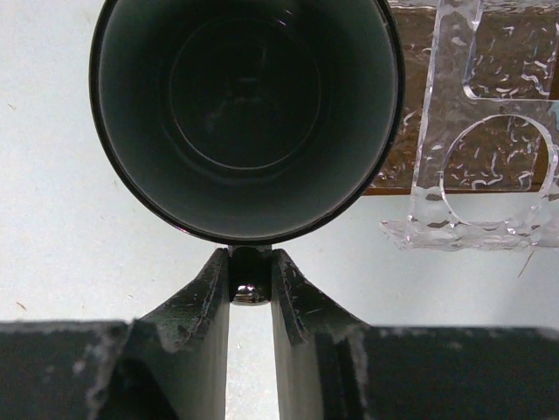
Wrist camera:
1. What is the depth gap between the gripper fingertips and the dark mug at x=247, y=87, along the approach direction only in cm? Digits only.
8.1
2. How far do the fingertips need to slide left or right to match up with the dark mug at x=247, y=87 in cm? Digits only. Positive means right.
-0.2
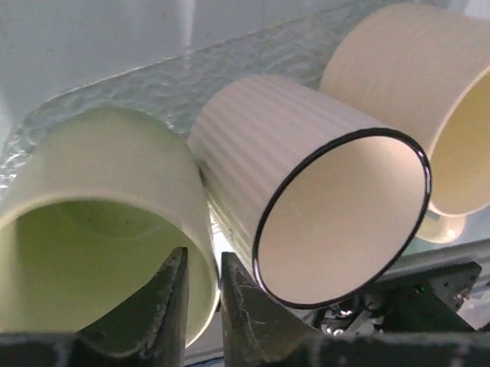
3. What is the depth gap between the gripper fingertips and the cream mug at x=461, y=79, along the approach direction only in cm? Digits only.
7.2
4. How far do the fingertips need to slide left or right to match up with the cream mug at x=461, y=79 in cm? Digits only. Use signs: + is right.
11.0
